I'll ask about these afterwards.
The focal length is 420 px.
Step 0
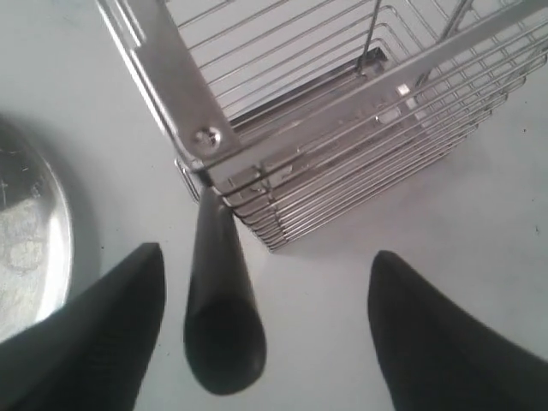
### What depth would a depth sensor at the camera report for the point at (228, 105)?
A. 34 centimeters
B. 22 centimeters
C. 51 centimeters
A.

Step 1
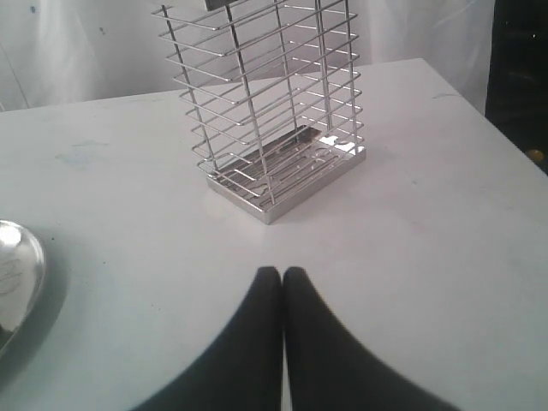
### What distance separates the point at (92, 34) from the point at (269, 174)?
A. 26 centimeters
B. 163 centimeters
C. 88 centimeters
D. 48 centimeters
D.

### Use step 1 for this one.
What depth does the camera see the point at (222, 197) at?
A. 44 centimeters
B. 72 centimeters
A.

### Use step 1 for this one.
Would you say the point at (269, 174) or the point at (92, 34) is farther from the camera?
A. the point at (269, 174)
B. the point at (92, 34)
B.

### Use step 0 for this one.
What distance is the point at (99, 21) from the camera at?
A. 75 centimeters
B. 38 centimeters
B.

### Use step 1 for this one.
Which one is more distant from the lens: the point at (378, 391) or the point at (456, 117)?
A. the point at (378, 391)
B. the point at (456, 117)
B.

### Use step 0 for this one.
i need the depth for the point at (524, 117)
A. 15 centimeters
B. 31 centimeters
B.

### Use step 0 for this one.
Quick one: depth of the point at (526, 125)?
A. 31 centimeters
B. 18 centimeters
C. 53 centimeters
A.

